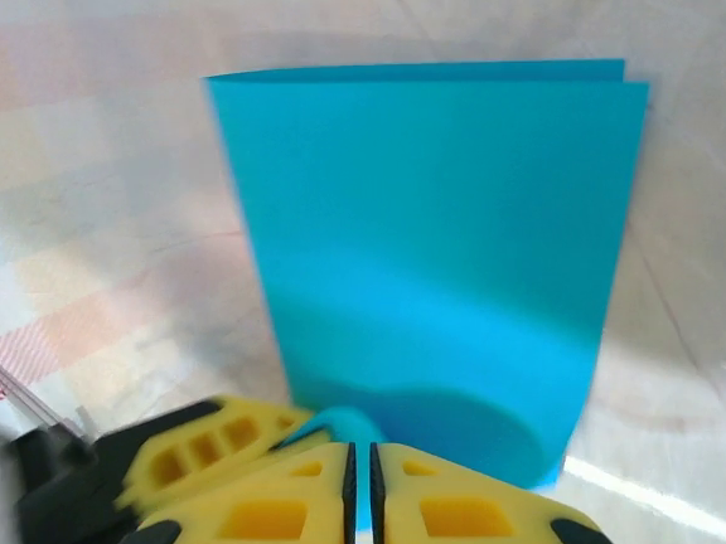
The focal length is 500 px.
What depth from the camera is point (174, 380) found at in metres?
0.246

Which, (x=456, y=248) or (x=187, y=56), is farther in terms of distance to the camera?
(x=187, y=56)

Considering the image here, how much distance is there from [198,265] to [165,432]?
6.2cm

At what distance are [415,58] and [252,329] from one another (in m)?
0.114

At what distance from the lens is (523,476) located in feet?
0.410

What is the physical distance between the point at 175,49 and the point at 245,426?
11.6cm

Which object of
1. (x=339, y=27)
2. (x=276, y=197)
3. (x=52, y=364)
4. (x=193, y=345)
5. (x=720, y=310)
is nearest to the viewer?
(x=720, y=310)

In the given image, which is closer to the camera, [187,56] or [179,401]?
[187,56]

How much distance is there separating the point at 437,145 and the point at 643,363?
0.190 ft

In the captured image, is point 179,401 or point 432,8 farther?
point 179,401

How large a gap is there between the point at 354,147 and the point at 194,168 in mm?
68

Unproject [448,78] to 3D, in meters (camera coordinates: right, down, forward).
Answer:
(0.016, -0.036, 0.094)

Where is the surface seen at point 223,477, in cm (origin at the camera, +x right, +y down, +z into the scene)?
(-4.1, 6.0, 14.3)

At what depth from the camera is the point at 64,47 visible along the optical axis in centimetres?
17.6

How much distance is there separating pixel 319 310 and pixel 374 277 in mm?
27

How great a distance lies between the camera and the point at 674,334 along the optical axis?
8.8 cm

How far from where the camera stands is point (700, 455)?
0.095 m

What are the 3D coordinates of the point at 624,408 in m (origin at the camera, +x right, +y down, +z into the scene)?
(0.053, 0.028, 0.101)

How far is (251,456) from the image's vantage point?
149mm

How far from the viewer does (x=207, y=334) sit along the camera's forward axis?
0.201 meters

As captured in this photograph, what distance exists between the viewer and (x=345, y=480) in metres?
0.075

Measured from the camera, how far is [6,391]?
2.047 feet

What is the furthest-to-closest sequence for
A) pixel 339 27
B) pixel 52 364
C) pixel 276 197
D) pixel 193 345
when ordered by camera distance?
pixel 52 364 > pixel 193 345 > pixel 276 197 > pixel 339 27
